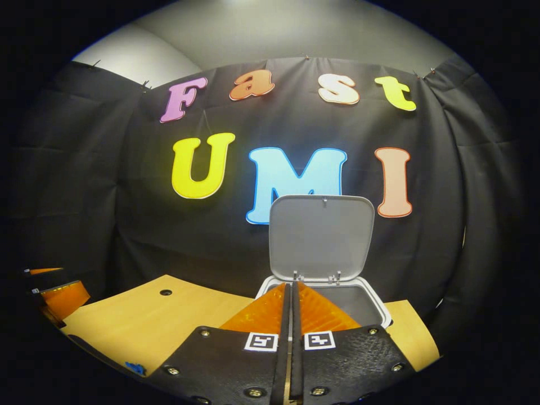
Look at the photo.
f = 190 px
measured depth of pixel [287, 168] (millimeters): 622
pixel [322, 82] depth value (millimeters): 621
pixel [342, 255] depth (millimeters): 318
